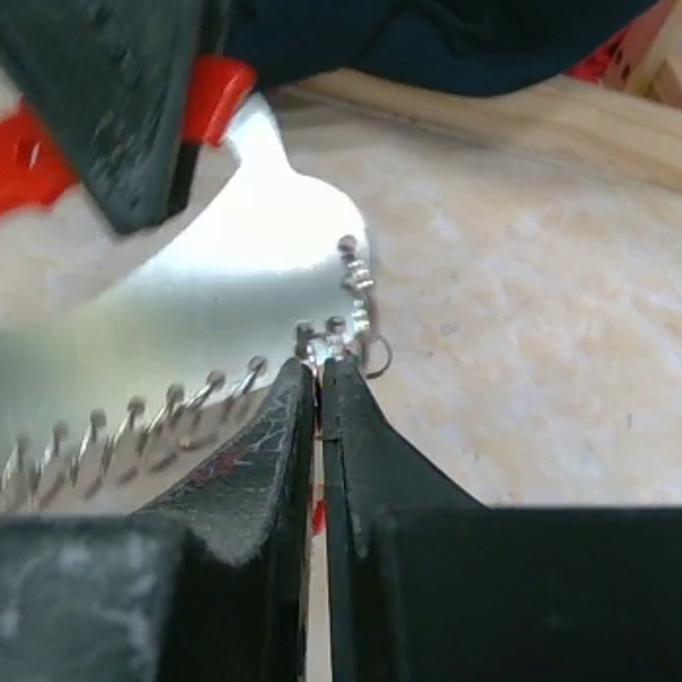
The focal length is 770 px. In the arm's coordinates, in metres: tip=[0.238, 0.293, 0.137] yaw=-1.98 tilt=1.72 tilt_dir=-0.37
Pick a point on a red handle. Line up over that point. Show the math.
Red handle: pixel (4, 167)
Spot straight below the gripper: (212, 651)
Gap right in the picture ~ -0.079 m
Gap up in the picture ~ 0.058 m
Picture right, in the arm's axes = (cos(yaw), sin(yaw)) = (cos(-1.98), sin(-1.98)) = (-0.398, -0.917)
Picture up, in the arm's axes = (-sin(yaw), cos(yaw)) = (0.917, -0.398)
Move = gap right * picture right + gap up * picture up = -0.079 * (-0.398, -0.917) + 0.058 * (0.917, -0.398) = (0.085, 0.049) m
New position = tip + move = (0.238, 0.293) + (0.085, 0.049) = (0.323, 0.342) m
Length of the move = sqrt(0.085**2 + 0.049**2) = 0.098 m
Lined up before the move (within 0.02 m)? 0.098 >= 0.02, so no
